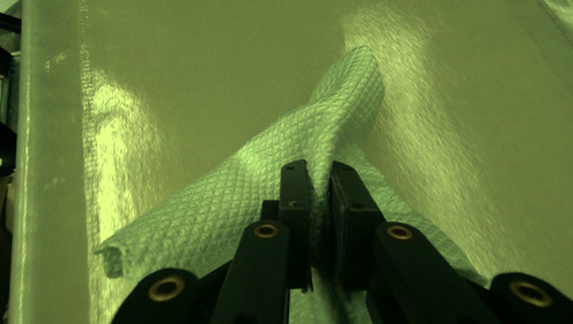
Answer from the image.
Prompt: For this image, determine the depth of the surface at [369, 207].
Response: 7.8 centimeters, roughly.

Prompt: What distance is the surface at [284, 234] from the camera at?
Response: Close to 7.2 centimeters.

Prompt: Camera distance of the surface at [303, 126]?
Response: The surface at [303, 126] sits about 13.9 centimeters away.

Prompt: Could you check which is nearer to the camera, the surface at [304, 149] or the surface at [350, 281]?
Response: Going with the surface at [350, 281].

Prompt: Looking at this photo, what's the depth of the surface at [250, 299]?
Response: It's roughly 5.3 centimeters from the lens.

